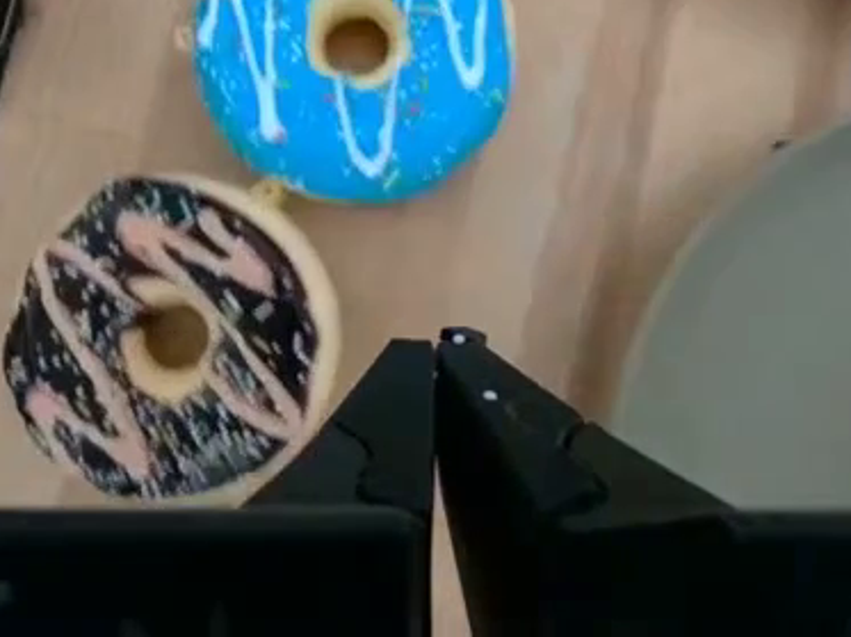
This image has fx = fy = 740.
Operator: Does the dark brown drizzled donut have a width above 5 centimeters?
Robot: Yes
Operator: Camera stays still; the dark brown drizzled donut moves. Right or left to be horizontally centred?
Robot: Right
